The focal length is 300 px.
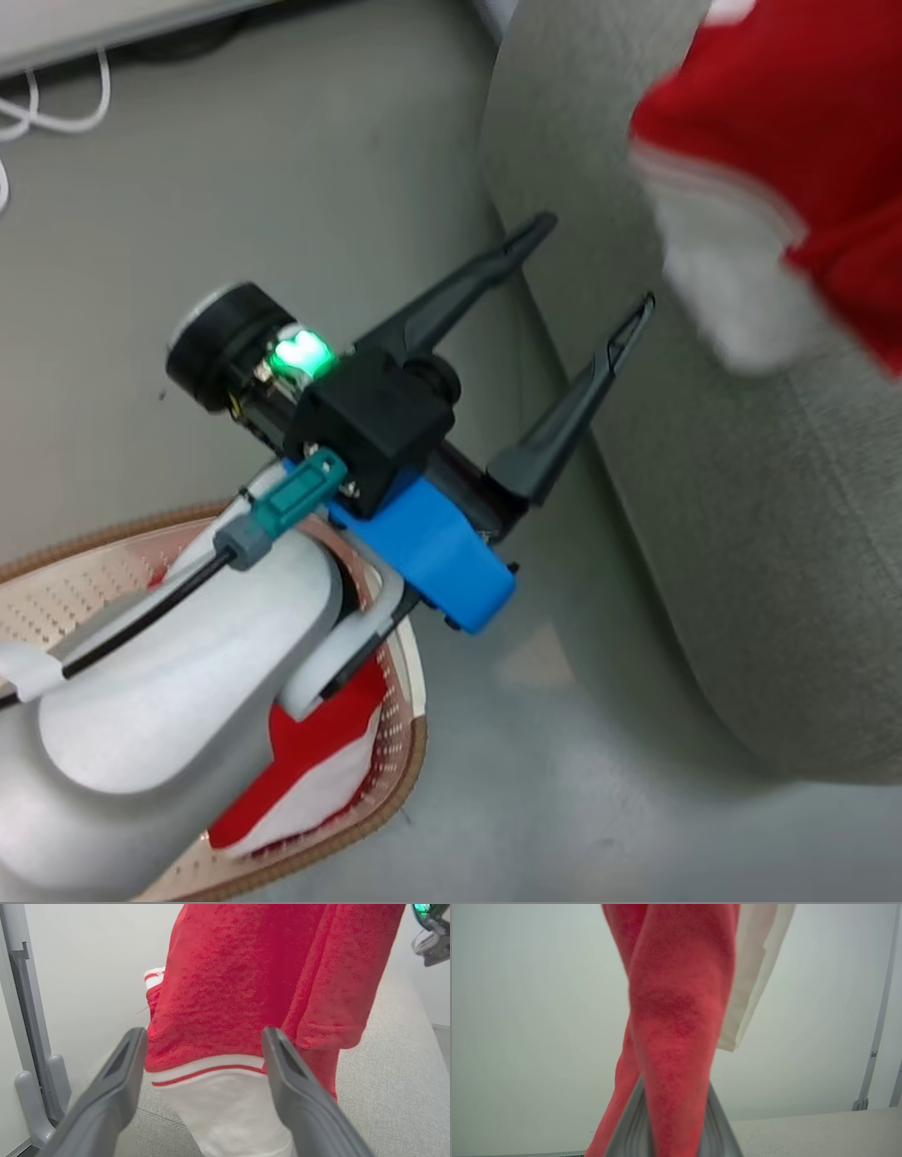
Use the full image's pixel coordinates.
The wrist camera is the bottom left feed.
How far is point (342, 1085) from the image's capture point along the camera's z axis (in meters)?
0.408

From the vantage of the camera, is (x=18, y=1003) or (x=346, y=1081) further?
(x=18, y=1003)

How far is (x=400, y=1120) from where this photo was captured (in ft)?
1.194

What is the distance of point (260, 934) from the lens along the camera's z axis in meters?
0.188

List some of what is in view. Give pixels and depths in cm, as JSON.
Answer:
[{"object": "sofa seat", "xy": [406, 1121], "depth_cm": 36.2}]

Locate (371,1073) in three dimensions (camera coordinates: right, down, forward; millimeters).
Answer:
(208, 61, 436)

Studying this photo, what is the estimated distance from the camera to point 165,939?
1.001 meters

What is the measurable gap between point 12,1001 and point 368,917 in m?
0.645

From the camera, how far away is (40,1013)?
638 mm

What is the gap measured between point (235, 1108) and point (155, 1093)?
197mm

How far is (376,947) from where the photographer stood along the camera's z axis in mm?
171

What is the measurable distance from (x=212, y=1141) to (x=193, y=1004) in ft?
0.427

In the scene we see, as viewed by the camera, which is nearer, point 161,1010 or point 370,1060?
point 161,1010

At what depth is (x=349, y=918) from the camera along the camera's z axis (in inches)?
6.59

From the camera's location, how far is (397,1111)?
0.376 m

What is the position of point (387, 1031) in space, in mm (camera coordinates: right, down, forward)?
(300, 2, 563)

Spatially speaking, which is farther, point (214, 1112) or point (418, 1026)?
point (418, 1026)

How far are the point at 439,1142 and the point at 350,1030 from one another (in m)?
0.262
